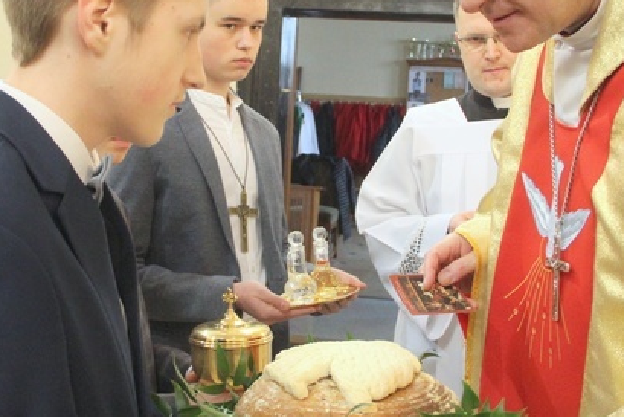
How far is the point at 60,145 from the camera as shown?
123 cm

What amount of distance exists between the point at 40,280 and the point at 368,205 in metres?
2.49

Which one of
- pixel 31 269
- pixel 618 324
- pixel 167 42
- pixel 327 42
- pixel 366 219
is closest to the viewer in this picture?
pixel 31 269

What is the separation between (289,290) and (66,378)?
1503 mm

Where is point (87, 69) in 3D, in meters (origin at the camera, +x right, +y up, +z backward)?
(-0.28, 0.18, -1.24)

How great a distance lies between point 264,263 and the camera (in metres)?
3.06

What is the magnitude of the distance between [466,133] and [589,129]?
5.39 feet

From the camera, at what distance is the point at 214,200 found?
2.82 m

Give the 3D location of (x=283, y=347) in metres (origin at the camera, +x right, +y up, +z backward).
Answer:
(-0.09, -0.43, -3.11)

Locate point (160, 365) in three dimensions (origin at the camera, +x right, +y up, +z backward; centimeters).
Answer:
(-32, -33, -210)

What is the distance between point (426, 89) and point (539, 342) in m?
8.36

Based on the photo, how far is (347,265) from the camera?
10.7 metres

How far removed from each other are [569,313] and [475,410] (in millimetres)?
458

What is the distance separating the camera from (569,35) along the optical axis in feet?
6.00

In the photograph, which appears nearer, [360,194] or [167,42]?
[167,42]

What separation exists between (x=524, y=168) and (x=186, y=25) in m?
0.93

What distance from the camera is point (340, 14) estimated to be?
250 inches

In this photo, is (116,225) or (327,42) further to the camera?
(327,42)

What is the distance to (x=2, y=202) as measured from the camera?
1.11 metres

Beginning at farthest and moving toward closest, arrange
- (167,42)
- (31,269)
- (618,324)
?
(618,324) > (167,42) > (31,269)

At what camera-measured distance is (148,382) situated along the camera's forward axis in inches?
57.1

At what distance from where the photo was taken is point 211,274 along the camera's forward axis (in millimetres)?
2819

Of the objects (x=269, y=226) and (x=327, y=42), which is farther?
(x=327, y=42)
